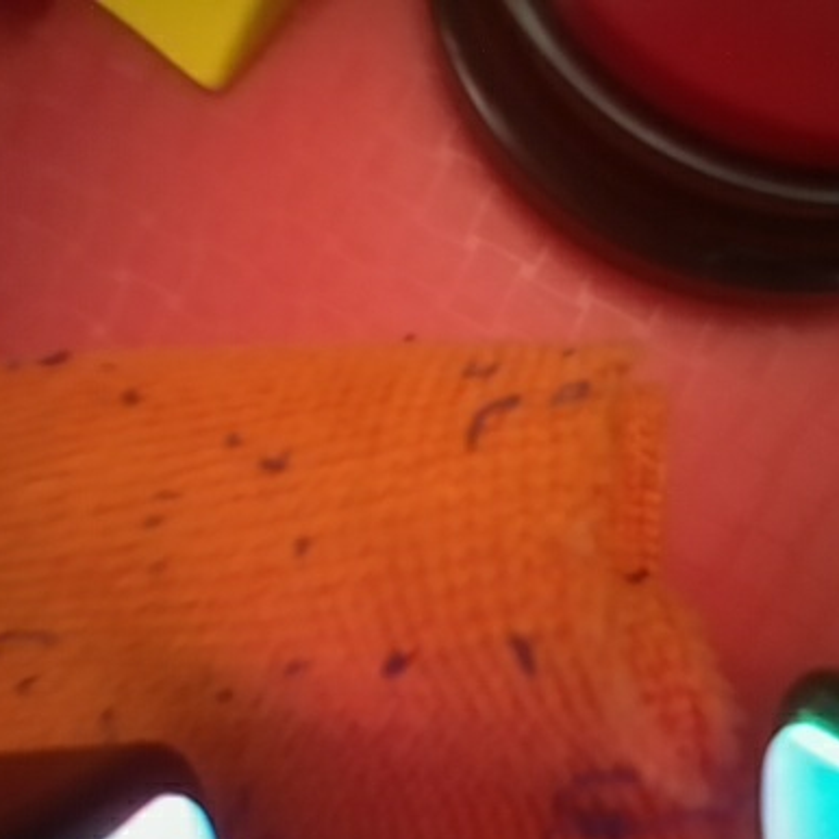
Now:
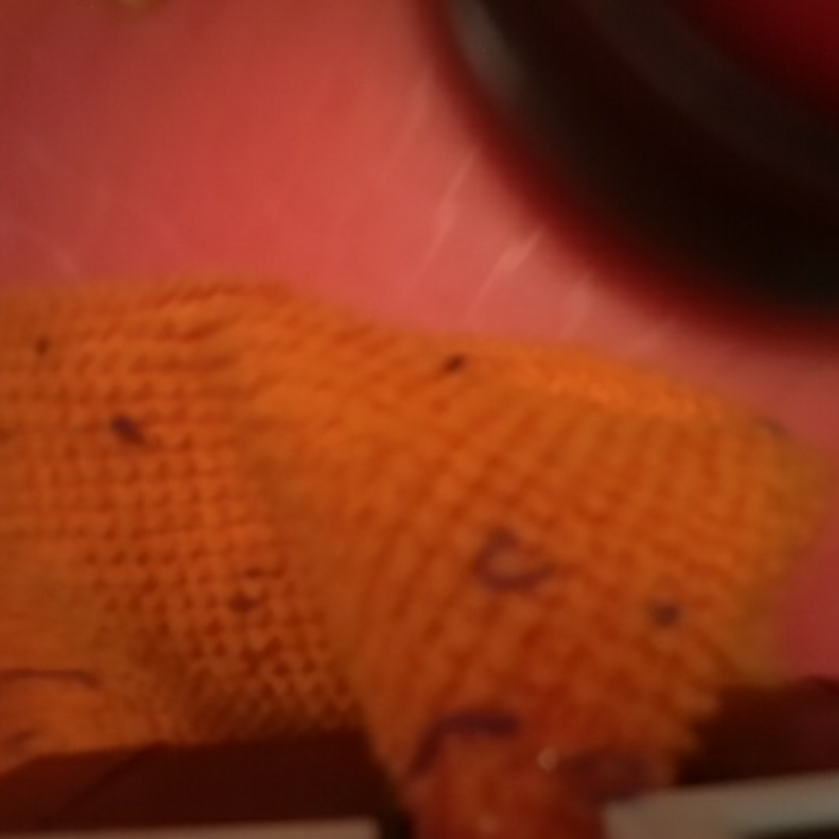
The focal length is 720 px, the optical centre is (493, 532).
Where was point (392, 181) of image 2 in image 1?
[427, 220]
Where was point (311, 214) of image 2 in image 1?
[365, 253]
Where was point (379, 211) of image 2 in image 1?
[418, 246]
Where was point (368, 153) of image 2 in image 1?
[406, 200]
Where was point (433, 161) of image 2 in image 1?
[458, 201]
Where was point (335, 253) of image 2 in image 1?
[387, 282]
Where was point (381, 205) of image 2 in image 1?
[420, 240]
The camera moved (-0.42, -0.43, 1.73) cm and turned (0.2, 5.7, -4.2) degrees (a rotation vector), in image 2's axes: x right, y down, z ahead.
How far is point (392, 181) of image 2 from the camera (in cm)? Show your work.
Match in image 1: (427, 220)
Lens distortion: small
Without the rotation = (427, 220) rotated by (-0.2, -5.7, 4.2) degrees = (377, 212)
Shift in y = 212 − 181 = 31 px
Pixels from centre = 212 − 532 = -320 px
Depth = (focal length × move down − pixels from centre × move ahead) / shift = (720 × (-0.43) − (-320) × 1.73) / 31 = (-309.6 − (-553.6)) / 31 = 244 / 31 = 7.9 cm
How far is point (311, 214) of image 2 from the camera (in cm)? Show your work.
Match in image 1: (365, 253)
Lens distortion: small
Without the rotation = (365, 253) rotated by (-0.2, -5.7, 4.2) degrees = (311, 238)
Shift in y = 238 − 214 = 24 px
Pixels from centre = 238 − 532 = -294 px
Depth = (focal length × move down − pixels from centre × move ahead) / shift = (720 × (-0.43) − (-294) × 1.73) / 24 = (-309.6 − (-508.62)) / 24 = 199.02 / 24 = 8.3 cm
